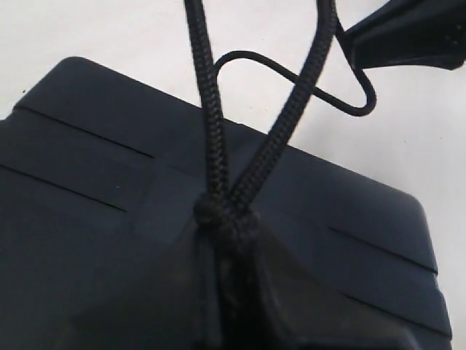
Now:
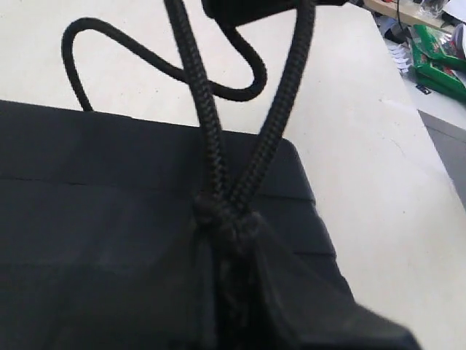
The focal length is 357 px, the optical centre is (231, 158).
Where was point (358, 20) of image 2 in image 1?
out of view
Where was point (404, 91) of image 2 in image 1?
out of view
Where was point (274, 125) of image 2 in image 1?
moved
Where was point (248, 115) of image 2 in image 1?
[361, 153]
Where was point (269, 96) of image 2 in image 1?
[384, 139]
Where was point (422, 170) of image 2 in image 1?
out of view
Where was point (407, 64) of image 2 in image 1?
out of view
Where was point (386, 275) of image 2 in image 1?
out of view
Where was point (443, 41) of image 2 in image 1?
out of view
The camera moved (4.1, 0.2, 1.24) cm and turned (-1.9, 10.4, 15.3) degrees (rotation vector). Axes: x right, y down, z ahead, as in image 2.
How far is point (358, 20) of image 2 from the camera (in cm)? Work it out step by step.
Same point in image 1: out of view, so can't triangulate
Estimated depth ≈ 75.8 cm
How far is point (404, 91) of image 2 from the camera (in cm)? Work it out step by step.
Same point in image 1: out of view, so can't triangulate
Estimated depth ≈ 56.7 cm
